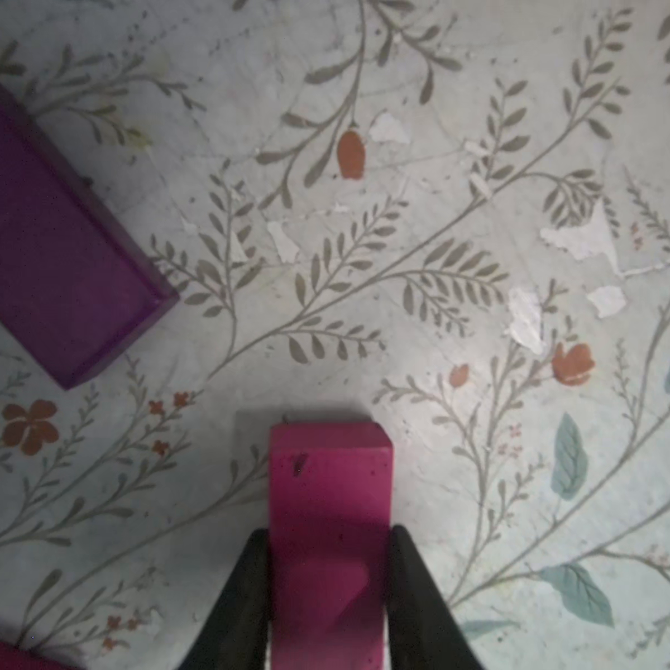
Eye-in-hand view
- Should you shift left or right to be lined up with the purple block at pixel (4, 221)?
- Left.
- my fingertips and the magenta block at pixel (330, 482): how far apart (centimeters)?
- I'd put it at 2.2 centimetres.
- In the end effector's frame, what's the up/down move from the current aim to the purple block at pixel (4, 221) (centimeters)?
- Just 7.3 centimetres up.
